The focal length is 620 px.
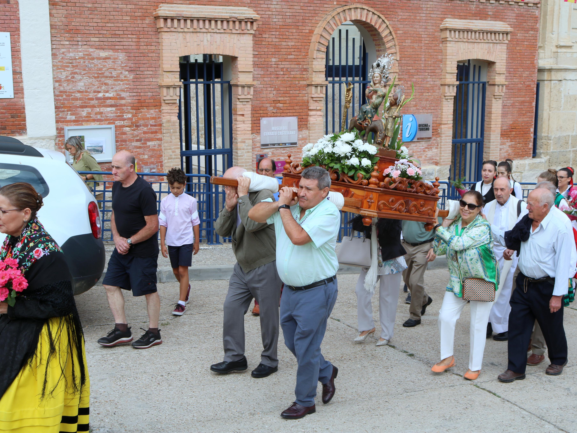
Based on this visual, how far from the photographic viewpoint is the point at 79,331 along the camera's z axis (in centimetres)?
369

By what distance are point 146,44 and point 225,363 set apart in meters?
8.88

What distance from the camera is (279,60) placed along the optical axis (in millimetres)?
14055

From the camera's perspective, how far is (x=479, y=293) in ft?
17.5

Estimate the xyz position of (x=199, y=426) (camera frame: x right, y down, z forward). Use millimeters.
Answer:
(-647, 1522, 4468)

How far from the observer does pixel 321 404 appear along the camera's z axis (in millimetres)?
4891

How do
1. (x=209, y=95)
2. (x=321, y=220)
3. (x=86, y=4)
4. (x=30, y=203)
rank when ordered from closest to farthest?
(x=30, y=203), (x=321, y=220), (x=86, y=4), (x=209, y=95)

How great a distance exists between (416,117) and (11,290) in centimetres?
1389

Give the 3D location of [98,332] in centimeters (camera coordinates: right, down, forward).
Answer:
(-197, 120, 635)

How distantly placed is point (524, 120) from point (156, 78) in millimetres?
10963

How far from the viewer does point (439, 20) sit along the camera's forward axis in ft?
52.6

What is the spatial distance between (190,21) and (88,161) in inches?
154

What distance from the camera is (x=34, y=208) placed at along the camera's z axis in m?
3.55

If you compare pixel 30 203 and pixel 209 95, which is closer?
pixel 30 203

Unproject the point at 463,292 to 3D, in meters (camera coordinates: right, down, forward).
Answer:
(1.53, 0.66, 5.40)

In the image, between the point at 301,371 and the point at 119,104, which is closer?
the point at 301,371

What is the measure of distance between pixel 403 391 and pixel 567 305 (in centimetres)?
232

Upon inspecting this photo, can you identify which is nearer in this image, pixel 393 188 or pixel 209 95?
pixel 393 188

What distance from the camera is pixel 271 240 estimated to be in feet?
17.3

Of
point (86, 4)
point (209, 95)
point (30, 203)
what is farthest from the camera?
point (209, 95)

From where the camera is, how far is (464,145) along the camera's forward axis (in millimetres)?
17863

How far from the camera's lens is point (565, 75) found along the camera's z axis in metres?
17.9

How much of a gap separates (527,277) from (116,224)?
384 centimetres
